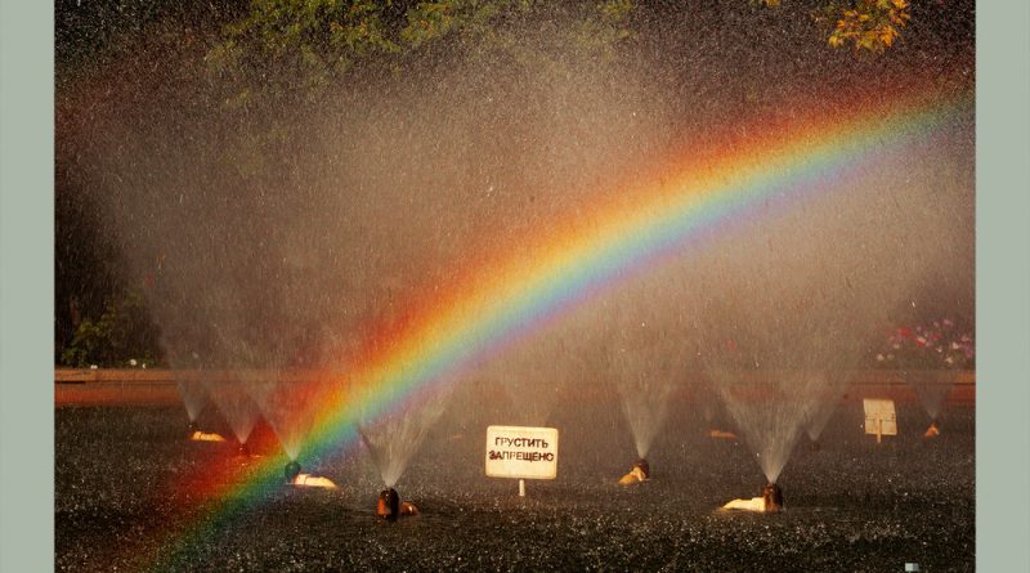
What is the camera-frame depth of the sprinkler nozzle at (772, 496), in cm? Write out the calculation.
Edge pixels: (772, 483), (772, 512)
Physical size parallel to the image plane ≈ 26.6 cm
Size in the image = 512 - 483 = 29 px
Focal length ≈ 1310 px
Depth = focal length · physical size / size in the image = 1310 · 26.6 / 29 = 1201.6 cm
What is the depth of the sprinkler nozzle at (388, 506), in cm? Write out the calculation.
Edge pixels: (388, 487), (388, 520)
Physical size parallel to the image plane ≈ 28.5 cm
Size in the image = 520 - 487 = 33 px
Depth = focal length · physical size / size in the image = 1310 · 28.5 / 33 = 1131.4 cm
